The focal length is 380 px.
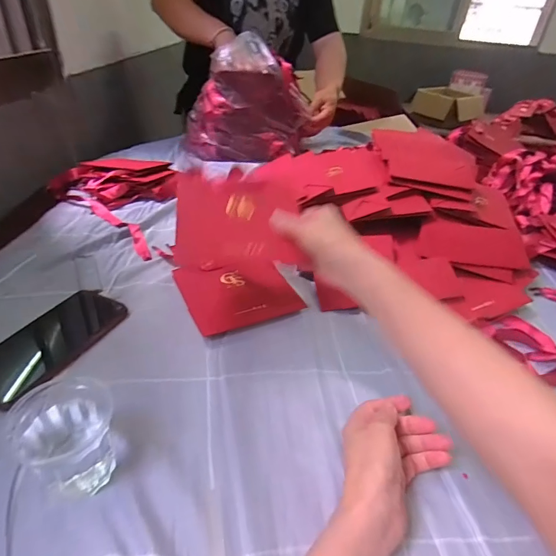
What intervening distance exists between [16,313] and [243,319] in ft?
0.954

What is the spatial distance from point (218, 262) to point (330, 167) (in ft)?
0.871

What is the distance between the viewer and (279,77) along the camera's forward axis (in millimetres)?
825

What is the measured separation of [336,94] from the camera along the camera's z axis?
3.077 feet

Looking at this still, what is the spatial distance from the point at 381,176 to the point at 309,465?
0.477 metres

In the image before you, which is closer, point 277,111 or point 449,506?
point 449,506

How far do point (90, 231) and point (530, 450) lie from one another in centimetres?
62.5

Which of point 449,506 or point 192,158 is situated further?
point 192,158

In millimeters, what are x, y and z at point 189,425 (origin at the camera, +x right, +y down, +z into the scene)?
(-84, 140, 358)

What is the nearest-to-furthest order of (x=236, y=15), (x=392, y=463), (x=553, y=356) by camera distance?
(x=392, y=463) → (x=553, y=356) → (x=236, y=15)

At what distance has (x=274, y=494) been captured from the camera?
0.312 metres

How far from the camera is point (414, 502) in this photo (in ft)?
1.037

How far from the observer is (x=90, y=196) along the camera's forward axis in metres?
0.684

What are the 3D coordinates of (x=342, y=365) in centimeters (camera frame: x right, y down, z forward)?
(7.4, 9.9, 43.2)

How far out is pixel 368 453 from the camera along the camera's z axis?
277mm

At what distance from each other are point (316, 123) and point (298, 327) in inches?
24.42

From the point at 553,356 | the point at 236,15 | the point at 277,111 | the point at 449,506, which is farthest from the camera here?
the point at 236,15

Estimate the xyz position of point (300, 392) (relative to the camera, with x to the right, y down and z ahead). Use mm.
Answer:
(23, 120, 399)

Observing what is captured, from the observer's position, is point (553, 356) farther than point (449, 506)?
Yes

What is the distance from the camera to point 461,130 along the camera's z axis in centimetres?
91.9

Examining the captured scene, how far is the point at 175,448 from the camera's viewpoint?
339mm

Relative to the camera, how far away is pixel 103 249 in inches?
22.98

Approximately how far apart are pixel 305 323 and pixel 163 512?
0.260m
